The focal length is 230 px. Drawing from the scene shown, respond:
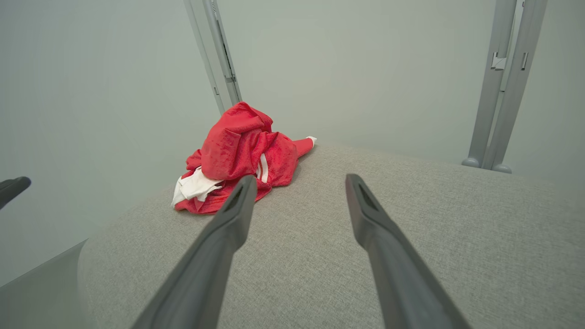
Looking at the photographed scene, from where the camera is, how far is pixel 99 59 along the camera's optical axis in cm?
75.9

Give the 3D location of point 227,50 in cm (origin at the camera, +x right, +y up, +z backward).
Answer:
(-30.6, 53.5, -104.7)

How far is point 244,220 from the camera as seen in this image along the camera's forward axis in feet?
0.290

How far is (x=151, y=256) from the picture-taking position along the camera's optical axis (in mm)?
311

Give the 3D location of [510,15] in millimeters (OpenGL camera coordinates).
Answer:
(448, 310, -438)

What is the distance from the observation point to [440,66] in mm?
560

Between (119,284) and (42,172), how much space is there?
799mm

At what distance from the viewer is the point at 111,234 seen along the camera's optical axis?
1.270ft

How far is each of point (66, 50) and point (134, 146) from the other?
38.0cm

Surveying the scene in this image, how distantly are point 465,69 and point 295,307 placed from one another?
63.5 centimetres

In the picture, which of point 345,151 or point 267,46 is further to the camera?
point 267,46

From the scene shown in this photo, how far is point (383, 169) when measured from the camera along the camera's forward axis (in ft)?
1.260

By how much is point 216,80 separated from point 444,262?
110.4 cm

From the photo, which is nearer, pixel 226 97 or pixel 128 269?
pixel 128 269

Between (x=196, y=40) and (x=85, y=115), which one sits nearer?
(x=85, y=115)

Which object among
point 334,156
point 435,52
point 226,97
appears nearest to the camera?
point 334,156

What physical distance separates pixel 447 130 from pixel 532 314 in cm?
55.4

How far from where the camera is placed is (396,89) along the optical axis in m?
0.653

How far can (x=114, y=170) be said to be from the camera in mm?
876

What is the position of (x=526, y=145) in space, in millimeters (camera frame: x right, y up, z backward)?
(545, 47, -510)

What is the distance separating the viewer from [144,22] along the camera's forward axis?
0.816 meters

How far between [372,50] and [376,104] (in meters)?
0.158

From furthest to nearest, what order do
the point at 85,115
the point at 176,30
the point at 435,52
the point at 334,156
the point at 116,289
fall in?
the point at 176,30 > the point at 85,115 > the point at 435,52 > the point at 334,156 > the point at 116,289
